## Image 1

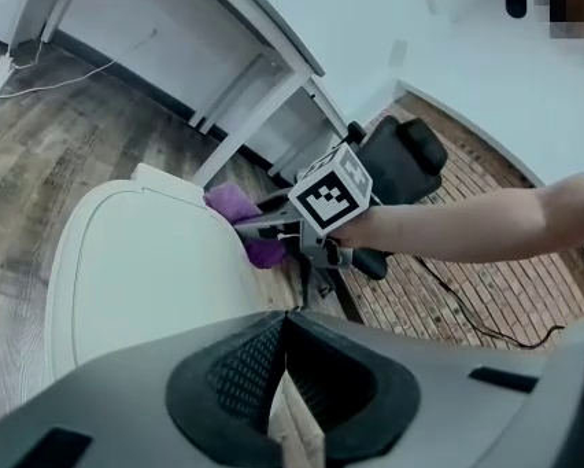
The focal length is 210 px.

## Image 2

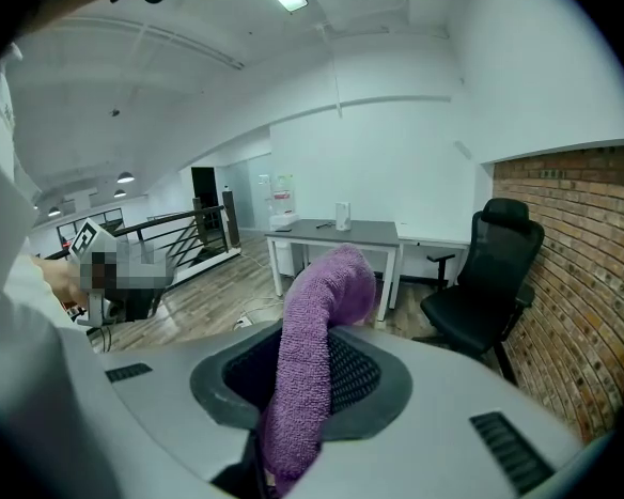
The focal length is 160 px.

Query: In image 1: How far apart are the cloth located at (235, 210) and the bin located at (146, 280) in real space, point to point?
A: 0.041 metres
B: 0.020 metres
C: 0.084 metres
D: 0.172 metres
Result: D: 0.172 metres
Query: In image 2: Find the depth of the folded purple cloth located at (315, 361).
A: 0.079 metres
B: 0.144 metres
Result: A: 0.079 metres
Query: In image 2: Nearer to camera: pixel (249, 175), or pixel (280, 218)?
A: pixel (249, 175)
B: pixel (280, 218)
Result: B: pixel (280, 218)
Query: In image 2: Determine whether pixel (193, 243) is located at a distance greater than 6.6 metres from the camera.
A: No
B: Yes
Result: A: No
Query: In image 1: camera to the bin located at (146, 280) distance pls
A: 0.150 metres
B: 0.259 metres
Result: A: 0.150 metres
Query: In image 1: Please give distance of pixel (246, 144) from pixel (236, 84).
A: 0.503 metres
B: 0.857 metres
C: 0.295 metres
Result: A: 0.503 metres
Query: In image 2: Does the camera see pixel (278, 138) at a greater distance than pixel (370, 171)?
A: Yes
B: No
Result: A: Yes
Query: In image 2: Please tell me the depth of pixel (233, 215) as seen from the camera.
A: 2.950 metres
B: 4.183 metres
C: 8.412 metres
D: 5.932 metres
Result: A: 2.950 metres
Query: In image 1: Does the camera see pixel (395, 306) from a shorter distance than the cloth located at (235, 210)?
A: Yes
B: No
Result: B: No
